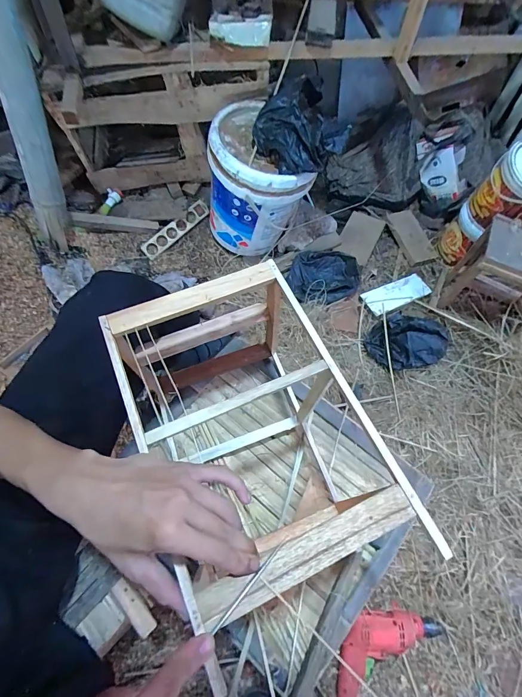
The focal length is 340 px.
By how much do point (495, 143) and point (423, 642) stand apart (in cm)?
168.2

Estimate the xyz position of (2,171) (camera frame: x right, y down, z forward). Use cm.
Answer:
(-83.1, -56.8, 109.6)

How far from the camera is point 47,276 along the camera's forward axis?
3.023 ft

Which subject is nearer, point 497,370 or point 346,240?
point 497,370

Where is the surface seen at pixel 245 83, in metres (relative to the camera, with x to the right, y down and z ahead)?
(-0.041, -0.713, 0.917)

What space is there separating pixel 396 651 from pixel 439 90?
1813 millimetres

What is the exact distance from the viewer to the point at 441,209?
126.2 cm

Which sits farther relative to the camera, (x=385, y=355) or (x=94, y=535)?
(x=385, y=355)

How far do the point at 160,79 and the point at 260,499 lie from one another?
1013 millimetres

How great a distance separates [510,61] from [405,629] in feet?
5.913

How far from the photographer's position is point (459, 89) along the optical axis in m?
1.354

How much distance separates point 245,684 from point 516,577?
0.643m

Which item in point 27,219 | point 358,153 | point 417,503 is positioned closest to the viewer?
point 417,503

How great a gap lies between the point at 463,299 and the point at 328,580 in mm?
969

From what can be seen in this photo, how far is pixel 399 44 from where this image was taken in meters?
0.926

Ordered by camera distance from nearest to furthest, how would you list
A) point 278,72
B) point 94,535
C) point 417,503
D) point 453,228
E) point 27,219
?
point 94,535 < point 417,503 < point 278,72 < point 27,219 < point 453,228

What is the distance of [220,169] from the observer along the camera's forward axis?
0.880m

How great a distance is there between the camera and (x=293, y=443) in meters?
0.555

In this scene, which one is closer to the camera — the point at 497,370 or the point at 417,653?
the point at 417,653

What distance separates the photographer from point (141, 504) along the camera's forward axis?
25.5 cm

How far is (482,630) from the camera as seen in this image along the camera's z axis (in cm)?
72.5

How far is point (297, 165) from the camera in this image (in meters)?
0.848

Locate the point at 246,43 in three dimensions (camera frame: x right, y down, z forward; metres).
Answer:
(-0.038, -0.790, 0.885)
